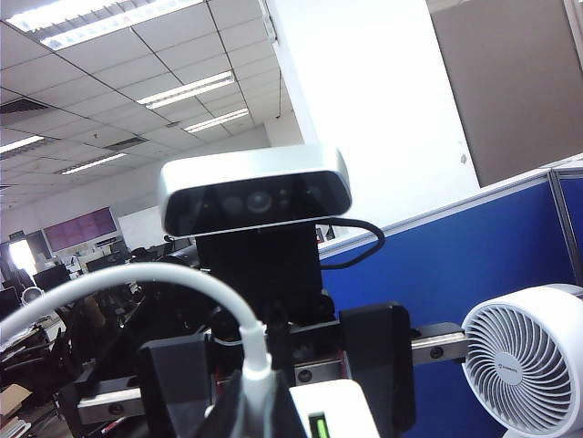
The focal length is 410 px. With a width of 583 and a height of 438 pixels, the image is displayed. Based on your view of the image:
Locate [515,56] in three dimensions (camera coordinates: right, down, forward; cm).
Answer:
(102.3, -75.6, 194.9)

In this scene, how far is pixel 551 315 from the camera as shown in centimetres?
53.2

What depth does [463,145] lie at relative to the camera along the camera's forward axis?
2.033 m

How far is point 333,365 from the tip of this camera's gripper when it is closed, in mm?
105

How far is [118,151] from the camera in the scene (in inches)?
245.42

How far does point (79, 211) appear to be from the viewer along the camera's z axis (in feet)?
20.052

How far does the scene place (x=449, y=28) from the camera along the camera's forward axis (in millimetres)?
2023

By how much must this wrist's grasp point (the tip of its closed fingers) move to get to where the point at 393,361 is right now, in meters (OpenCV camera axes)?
(0.049, 0.023, 0.077)

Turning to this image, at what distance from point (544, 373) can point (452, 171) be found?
1609 mm

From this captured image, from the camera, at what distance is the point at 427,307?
723mm

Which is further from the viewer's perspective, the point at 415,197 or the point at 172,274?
the point at 415,197

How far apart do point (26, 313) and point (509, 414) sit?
0.677 metres

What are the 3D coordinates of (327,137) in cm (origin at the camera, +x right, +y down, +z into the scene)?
(15.2, -39.7, 204.6)

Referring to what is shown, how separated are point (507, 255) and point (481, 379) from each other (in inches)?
8.98

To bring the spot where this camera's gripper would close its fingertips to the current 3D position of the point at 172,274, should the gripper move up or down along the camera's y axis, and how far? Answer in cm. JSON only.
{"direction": "up", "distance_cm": 2.4}

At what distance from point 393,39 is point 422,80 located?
24.2 centimetres

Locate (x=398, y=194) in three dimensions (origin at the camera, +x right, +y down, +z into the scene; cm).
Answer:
(50.0, -11.2, 203.4)

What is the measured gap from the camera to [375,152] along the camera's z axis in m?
2.033

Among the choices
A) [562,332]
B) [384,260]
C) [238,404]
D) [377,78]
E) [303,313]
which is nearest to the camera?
[238,404]

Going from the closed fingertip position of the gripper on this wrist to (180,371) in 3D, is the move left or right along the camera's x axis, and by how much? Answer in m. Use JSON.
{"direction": "left", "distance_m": 0.038}

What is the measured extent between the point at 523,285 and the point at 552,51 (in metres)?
1.652

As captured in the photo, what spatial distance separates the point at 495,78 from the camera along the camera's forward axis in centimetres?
197.8

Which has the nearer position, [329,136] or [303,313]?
[303,313]

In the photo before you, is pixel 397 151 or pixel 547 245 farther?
pixel 397 151

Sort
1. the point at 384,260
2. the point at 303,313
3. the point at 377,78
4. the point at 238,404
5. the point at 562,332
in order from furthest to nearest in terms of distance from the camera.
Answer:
the point at 377,78, the point at 384,260, the point at 562,332, the point at 303,313, the point at 238,404

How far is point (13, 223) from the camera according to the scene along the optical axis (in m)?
6.069

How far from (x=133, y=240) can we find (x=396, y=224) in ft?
18.255
